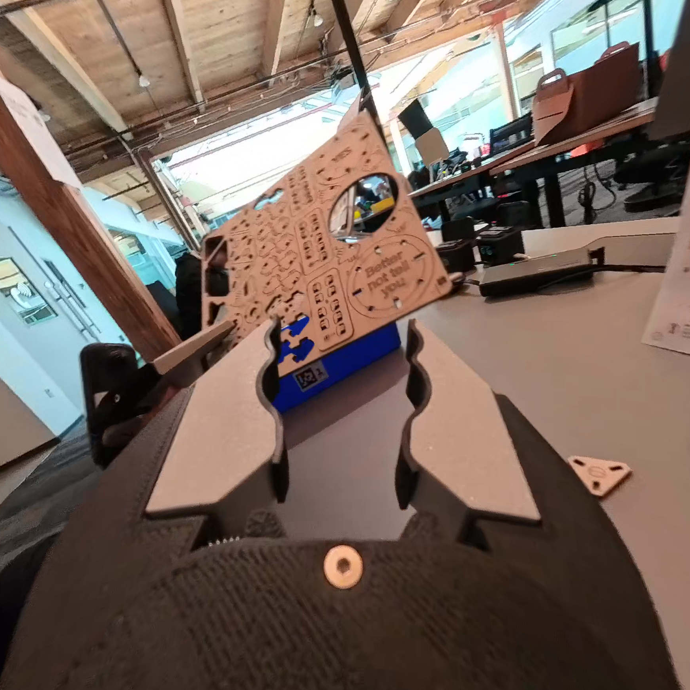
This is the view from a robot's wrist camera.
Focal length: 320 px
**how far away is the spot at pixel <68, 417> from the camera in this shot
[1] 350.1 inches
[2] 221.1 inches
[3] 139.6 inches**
3

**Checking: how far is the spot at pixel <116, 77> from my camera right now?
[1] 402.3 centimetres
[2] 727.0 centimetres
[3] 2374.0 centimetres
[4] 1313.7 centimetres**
1

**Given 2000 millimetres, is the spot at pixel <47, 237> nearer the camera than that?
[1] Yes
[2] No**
2

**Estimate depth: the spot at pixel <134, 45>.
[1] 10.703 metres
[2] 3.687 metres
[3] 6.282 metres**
2

